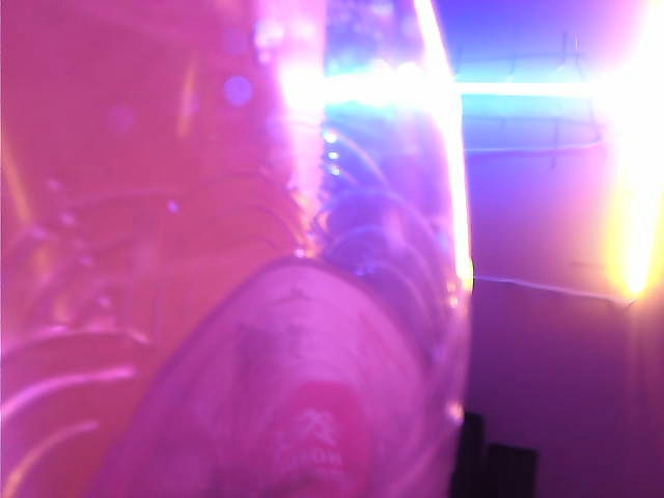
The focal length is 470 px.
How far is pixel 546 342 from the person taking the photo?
1.512 metres

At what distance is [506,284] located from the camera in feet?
5.111

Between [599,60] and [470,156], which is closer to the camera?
[599,60]

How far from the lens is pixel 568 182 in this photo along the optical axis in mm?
1433

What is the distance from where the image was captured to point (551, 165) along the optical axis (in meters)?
1.448

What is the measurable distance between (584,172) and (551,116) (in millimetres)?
194

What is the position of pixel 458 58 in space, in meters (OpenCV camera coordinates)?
(0.383, -0.603, 1.513)

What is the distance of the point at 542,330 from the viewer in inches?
59.70

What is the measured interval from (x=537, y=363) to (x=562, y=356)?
0.080 metres

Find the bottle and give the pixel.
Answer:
[292,394]

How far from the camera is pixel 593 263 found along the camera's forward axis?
1.427 m

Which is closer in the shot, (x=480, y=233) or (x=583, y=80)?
(x=583, y=80)

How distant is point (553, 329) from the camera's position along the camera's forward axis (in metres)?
1.499

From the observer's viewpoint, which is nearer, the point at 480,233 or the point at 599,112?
the point at 599,112

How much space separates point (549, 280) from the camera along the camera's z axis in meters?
1.494

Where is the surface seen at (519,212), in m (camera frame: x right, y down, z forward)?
(0.579, -0.113, 1.510)

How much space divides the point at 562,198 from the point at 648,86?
36.7 cm

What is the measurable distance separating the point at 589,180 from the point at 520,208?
0.208 m
